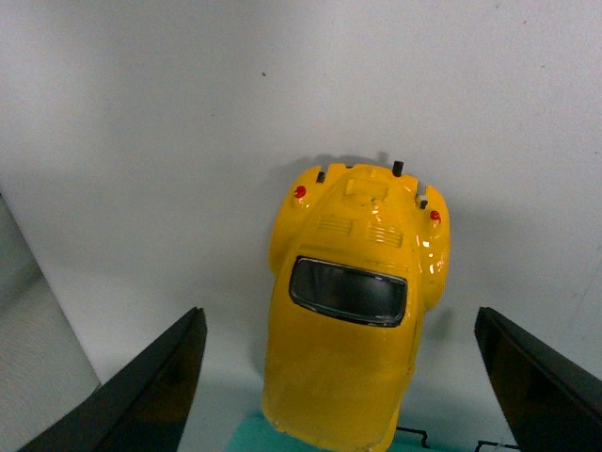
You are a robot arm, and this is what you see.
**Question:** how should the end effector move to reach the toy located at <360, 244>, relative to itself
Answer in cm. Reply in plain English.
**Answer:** Getting the fingertips onto the toy requires moving 0.5 cm right, 2.5 cm up and 0.6 cm back.

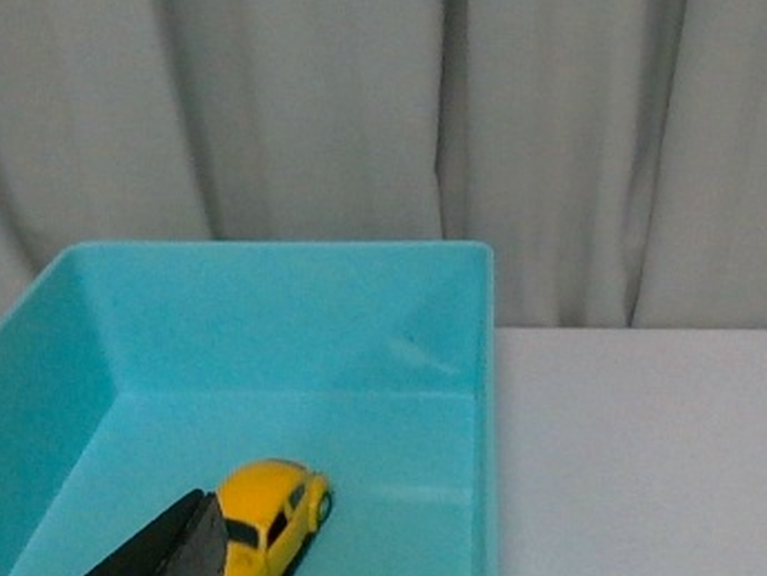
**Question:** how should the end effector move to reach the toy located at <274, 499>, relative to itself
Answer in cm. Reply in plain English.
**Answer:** Getting the fingertips onto the toy located at <274, 499> requires moving 10.2 cm left, 19.5 cm down and 21.7 cm forward.

